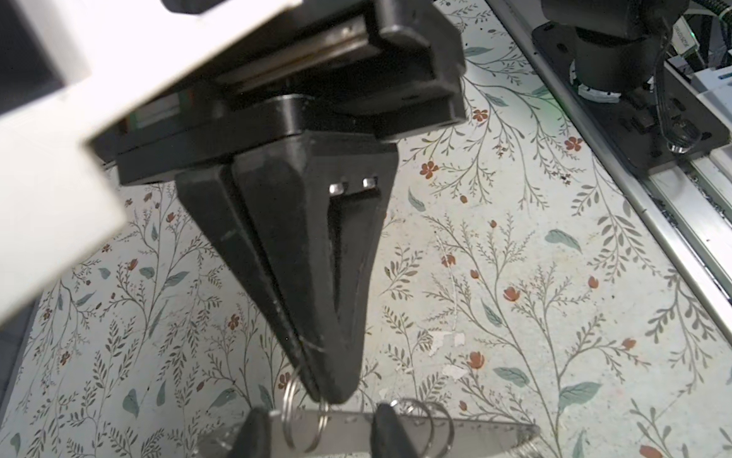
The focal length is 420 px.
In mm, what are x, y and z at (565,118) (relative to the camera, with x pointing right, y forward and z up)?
(186, 419, 100)

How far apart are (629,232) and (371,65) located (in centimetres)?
32.0

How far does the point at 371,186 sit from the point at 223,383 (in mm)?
345

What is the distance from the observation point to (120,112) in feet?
0.195

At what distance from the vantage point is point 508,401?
329mm

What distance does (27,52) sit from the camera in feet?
0.162

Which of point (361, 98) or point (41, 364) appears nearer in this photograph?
point (361, 98)

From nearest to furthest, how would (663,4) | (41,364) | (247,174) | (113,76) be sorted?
1. (113,76)
2. (247,174)
3. (663,4)
4. (41,364)

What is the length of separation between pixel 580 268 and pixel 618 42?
6.72 inches

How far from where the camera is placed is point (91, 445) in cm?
43.2

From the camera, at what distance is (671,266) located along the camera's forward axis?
0.335m

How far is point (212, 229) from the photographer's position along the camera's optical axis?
11.8 centimetres

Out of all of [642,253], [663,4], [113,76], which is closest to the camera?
[113,76]

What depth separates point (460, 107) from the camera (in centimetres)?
13.3

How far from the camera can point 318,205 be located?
109mm

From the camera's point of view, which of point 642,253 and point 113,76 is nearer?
point 113,76

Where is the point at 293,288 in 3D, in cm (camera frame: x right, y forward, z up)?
(-2.0, 11.7, -1.5)

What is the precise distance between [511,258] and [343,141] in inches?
11.43

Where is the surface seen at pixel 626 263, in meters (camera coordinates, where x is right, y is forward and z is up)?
(0.191, 0.345, -0.022)

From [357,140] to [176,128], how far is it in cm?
5.2

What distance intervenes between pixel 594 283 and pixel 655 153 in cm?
11.5

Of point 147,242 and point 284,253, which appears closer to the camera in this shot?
point 284,253

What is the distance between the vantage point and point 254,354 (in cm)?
41.6
